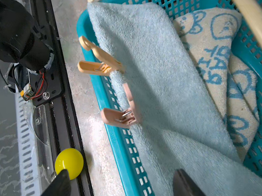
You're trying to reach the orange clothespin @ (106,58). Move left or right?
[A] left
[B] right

[A] left

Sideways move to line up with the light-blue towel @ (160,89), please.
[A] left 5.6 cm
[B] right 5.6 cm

[B] right 5.6 cm

